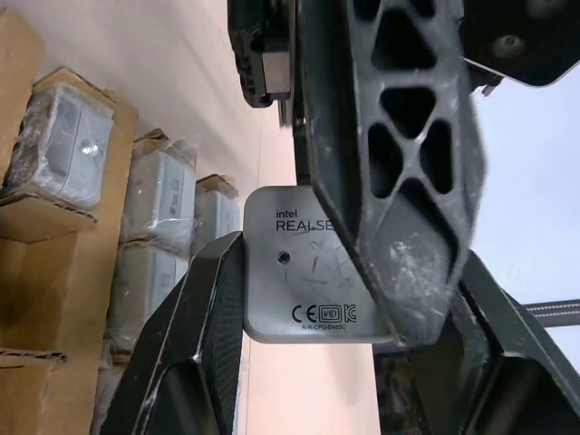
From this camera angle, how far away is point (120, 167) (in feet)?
0.517

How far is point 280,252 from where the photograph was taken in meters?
0.093

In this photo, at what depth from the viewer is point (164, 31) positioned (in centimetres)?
26.6

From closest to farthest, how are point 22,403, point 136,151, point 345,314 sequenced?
1. point 345,314
2. point 22,403
3. point 136,151

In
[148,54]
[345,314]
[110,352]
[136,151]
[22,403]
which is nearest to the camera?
[345,314]

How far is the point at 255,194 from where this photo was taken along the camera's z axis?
9.0cm

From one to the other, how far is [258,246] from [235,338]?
24 mm

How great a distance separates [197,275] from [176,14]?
280 mm

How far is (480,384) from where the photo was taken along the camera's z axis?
0.198 feet

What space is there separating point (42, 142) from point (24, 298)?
5.5cm

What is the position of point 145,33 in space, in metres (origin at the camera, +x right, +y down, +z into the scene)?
(-0.097, -0.127, 0.246)

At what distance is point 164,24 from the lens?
0.268 metres

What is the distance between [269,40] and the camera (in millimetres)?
103

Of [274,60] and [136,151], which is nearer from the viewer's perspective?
[274,60]

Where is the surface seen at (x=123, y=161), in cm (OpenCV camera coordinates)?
(-7.3, -2.5, 16.0)

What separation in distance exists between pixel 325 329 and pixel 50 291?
99 millimetres

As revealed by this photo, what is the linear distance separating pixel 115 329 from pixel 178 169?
0.079m

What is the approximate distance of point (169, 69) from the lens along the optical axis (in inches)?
10.26

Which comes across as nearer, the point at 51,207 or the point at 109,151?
the point at 51,207

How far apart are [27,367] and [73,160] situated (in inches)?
2.73

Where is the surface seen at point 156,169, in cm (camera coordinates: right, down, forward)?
(-6.0, -2.2, 16.7)

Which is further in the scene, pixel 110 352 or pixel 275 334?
pixel 110 352

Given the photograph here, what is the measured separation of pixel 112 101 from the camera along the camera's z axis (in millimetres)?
156
